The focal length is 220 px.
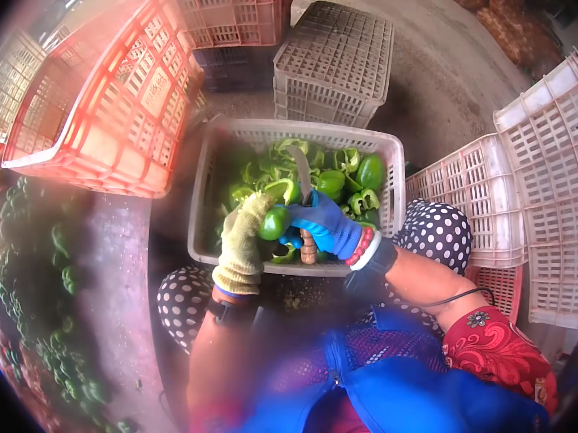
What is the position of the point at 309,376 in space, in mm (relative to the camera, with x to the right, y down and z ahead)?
(23, 200, 223)

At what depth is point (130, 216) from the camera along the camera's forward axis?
414 mm

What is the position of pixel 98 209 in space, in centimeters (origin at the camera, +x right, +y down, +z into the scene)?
(-50.1, -0.8, 42.2)

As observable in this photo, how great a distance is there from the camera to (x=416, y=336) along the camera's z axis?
0.757ft

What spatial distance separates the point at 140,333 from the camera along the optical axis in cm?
38.4

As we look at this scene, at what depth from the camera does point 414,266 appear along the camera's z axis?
0.921 feet

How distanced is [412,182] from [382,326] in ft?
1.838

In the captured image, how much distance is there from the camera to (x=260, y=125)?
0.515 m

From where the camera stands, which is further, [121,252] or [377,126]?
[377,126]

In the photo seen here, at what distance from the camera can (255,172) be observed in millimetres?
556

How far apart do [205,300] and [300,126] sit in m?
0.436

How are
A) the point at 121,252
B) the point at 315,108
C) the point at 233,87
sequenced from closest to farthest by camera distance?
the point at 121,252 → the point at 315,108 → the point at 233,87

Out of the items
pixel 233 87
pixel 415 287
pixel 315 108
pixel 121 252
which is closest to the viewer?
pixel 415 287

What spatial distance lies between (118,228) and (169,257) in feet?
0.718

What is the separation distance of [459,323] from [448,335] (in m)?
0.021

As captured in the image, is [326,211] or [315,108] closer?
[326,211]

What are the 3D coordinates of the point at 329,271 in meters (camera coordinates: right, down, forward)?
(0.088, 0.121, 0.477)

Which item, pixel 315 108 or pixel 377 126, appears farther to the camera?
pixel 377 126

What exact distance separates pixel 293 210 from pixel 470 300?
0.973 feet

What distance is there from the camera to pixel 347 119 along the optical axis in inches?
25.74

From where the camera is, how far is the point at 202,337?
0.269 metres

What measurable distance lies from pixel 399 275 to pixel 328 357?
153mm

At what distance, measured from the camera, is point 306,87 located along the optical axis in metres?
0.563
